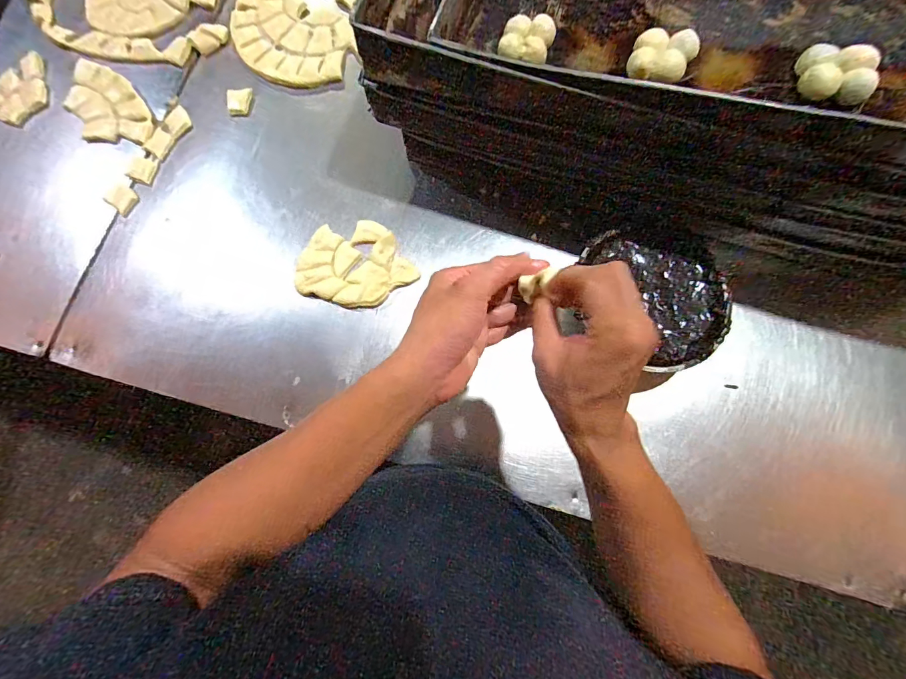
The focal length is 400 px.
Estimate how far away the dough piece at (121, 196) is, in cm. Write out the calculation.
Opposite edges: (111, 186), (134, 207)
Actual size: about 4.9 cm
Apparent size = sqrt((134 - 111)^2 + (207 - 186)^2) = 31 px
Distance from the camera = focal length * actual size / apparent size = 400 * 4.9 / 31 = 63.2 cm
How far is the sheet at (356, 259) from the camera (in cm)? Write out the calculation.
Opposite edges: (295, 272), (420, 273)
Actual size: about 18.8 cm
Apparent size = sqrt((420 - 295)^2 + (273 - 272)^2) = 125 px
Distance from the camera = focal length * actual size / apparent size = 400 * 18.8 / 125 = 60.2 cm
